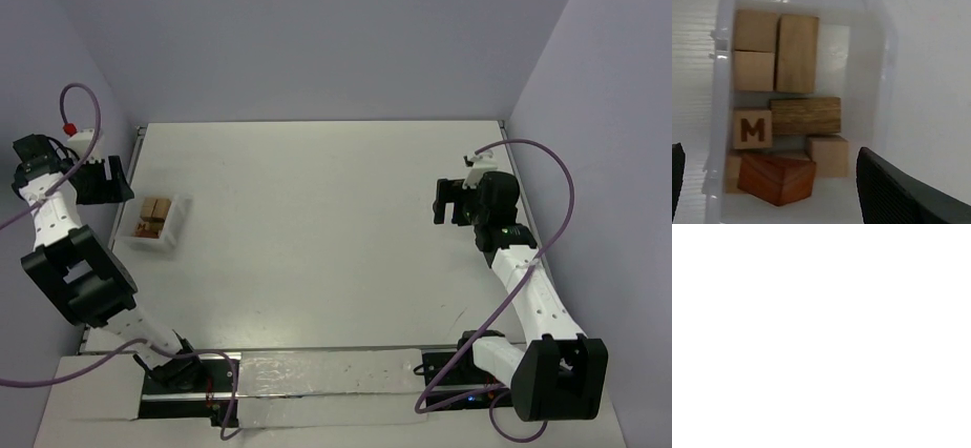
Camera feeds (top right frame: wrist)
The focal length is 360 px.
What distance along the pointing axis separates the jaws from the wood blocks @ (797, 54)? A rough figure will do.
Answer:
Estimated 5 inches.
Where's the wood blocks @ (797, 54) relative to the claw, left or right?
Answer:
I'm going with right.
